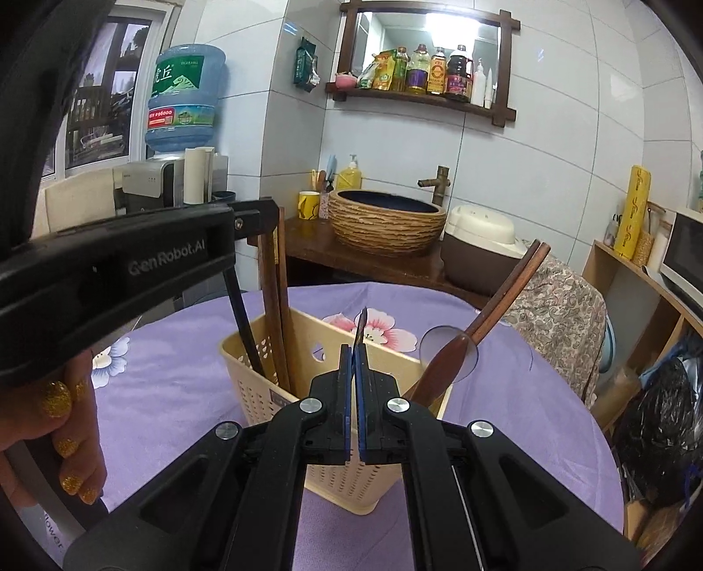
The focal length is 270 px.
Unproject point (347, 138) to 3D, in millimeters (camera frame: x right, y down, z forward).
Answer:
(-20, -616, 1031)

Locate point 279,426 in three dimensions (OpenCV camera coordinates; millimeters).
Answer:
(-21, 41, 68)

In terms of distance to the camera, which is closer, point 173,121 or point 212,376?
point 212,376

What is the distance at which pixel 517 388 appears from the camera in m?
0.334

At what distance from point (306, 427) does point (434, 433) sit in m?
0.037

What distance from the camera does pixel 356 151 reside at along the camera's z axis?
3.419 ft

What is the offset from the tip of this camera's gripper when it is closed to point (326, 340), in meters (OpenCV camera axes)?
(-0.020, 0.006, 0.071)

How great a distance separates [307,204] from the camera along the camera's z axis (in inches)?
39.94

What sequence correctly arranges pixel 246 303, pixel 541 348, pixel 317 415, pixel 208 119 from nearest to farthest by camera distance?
pixel 317 415 < pixel 246 303 < pixel 541 348 < pixel 208 119

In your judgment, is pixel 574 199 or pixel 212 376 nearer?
pixel 212 376

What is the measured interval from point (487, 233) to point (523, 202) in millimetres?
539

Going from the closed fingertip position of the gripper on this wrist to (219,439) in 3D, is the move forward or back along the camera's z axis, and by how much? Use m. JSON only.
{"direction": "back", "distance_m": 0.070}

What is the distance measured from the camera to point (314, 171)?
3.580ft

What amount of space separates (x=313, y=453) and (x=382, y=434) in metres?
0.021

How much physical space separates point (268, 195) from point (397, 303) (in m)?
0.628

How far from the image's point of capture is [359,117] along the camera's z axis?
97.7 centimetres

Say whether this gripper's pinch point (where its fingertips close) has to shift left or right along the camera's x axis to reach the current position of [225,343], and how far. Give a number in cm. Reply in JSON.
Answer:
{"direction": "left", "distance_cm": 8.4}

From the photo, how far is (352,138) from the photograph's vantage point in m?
1.024

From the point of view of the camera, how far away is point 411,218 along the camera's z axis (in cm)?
68.3

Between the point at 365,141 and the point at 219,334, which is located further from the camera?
the point at 365,141

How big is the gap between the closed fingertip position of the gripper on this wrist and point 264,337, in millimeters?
95

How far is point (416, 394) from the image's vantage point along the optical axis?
5.27 inches

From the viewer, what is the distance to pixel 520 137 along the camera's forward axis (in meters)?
0.783

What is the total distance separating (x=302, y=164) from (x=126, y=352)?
93.3 centimetres

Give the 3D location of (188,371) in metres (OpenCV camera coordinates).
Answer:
(-0.218, 0.117, 0.300)

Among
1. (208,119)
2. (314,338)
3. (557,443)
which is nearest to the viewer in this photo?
(314,338)

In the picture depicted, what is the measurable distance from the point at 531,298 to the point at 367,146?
33.19 inches
